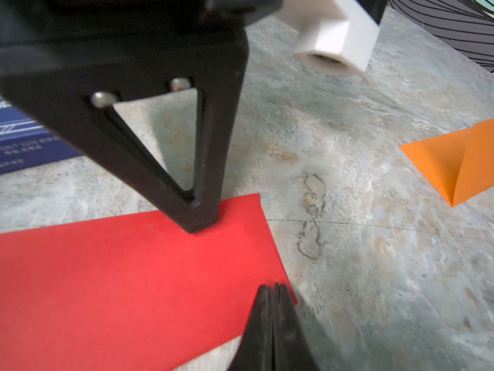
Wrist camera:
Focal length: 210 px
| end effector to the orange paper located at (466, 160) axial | 3.0 inches. |
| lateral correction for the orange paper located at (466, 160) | Right. |
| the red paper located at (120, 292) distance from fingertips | 2.6 inches. |
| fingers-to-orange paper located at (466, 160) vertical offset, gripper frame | 1.4 inches up. |
